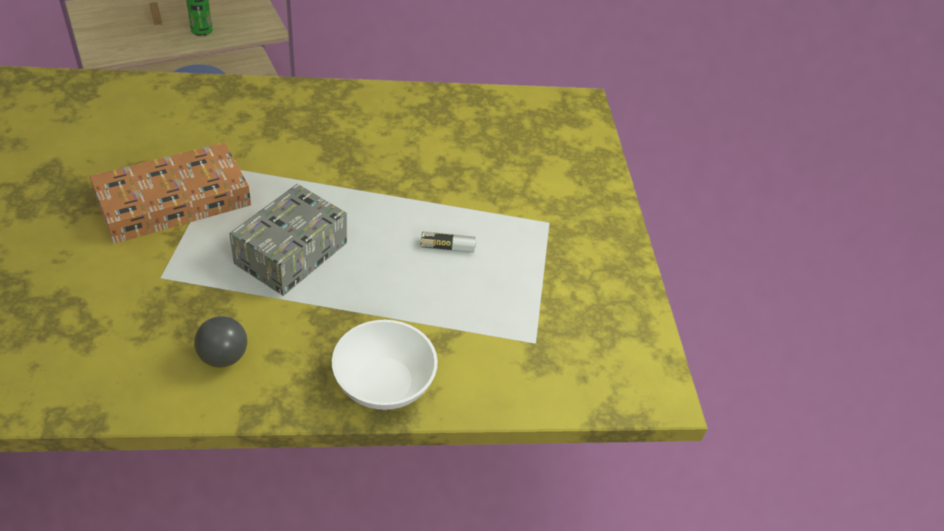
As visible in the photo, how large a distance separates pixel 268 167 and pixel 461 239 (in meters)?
0.301

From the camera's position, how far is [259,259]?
1.007 meters

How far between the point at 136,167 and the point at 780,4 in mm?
2586

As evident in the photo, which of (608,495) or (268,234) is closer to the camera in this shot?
(268,234)

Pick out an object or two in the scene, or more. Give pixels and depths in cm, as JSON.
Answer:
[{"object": "battery", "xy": [448, 242], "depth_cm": 109.3}, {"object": "ball", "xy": [220, 341], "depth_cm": 91.2}]

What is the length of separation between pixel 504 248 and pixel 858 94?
79.66 inches

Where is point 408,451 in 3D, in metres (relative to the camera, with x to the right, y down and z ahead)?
(-0.123, 0.363, 1.660)

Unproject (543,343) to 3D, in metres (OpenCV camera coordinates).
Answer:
(0.086, 0.093, 1.019)

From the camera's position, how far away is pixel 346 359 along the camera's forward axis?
0.951 meters

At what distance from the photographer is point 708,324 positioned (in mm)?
1964

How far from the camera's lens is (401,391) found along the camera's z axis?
947 millimetres

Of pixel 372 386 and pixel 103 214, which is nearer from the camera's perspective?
pixel 372 386

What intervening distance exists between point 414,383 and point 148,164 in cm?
47.0

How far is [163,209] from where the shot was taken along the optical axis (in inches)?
41.64

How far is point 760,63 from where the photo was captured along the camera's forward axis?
9.022 feet

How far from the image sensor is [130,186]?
107.6 centimetres

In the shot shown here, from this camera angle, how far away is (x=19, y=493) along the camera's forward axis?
5.000 feet
